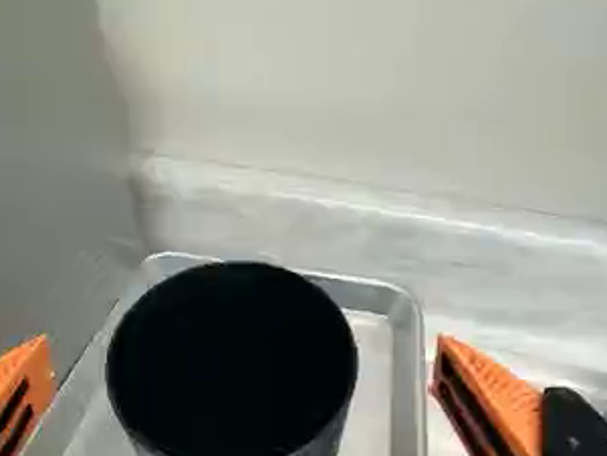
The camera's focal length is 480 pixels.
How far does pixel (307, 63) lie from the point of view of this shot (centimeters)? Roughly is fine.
Roughly 34 cm
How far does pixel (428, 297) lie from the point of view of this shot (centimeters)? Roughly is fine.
Roughly 40 cm
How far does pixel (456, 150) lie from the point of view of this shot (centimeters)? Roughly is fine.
Roughly 36 cm
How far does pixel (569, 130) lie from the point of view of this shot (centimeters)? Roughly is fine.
Roughly 34 cm
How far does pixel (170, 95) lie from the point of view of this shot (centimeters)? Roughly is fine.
Roughly 37 cm
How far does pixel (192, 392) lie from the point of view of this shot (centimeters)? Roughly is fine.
Roughly 22 cm
